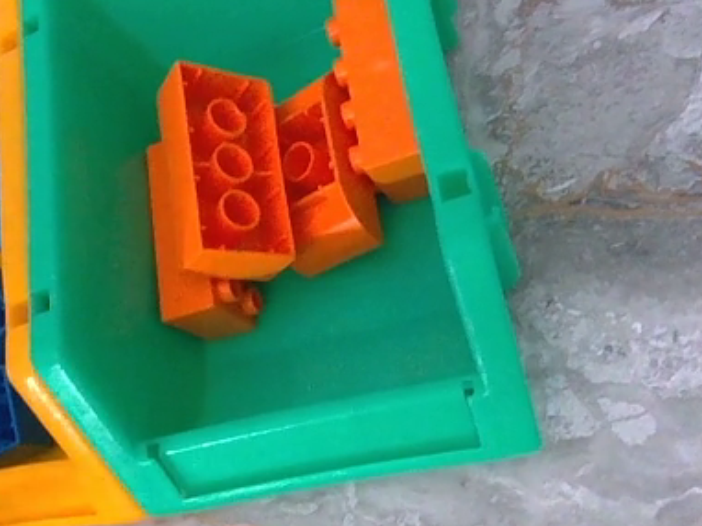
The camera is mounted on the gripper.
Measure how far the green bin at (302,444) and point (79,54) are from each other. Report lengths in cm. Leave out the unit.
14.0
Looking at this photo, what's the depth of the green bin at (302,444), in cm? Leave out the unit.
19.3
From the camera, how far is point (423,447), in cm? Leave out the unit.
18.9
